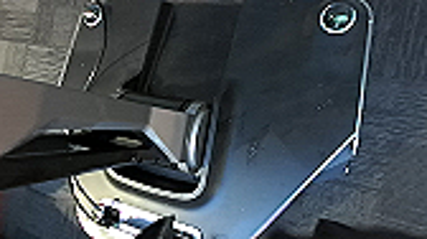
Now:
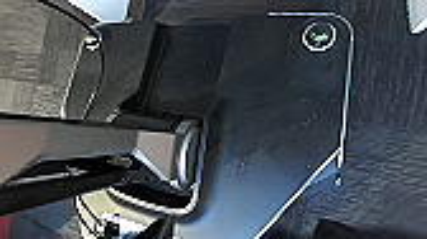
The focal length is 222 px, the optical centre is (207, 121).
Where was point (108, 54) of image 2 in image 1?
[108, 32]
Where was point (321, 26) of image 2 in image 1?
[341, 7]
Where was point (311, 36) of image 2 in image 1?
[328, 18]
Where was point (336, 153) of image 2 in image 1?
[352, 138]
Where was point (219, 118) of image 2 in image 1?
[229, 101]
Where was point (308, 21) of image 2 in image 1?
[328, 0]
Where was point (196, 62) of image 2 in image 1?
[204, 43]
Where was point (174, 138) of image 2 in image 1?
[186, 117]
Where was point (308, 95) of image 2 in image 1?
[324, 79]
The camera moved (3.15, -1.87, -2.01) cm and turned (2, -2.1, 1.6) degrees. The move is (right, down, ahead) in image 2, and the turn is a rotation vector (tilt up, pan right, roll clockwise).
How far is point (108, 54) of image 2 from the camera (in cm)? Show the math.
Same point in image 1: (108, 32)
Lens distortion: small
Corrected for the turn = (108, 32) rotated by (-2, 2.1, -1.6) degrees = (117, 45)
Shift in x = 117 - 108 = 9 px, too small to triangulate
Depth: about 57.0 cm
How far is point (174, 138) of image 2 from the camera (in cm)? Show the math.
Same point in image 1: (186, 117)
Lens distortion: small
Corrected for the turn = (186, 117) rotated by (-2, 2.1, -1.6) degrees = (194, 125)
Shift in x = 194 - 174 = 20 px
Pixels from centre = 194 - 207 = -13 px
Depth = (focal length * move right - pixels from centre * move ahead) / shift = (222 * 3.15 - (-13) * (-2.01)) / 20 = (699.3 - 26.13) / 20 = 673.17 / 20 = 33.7 cm
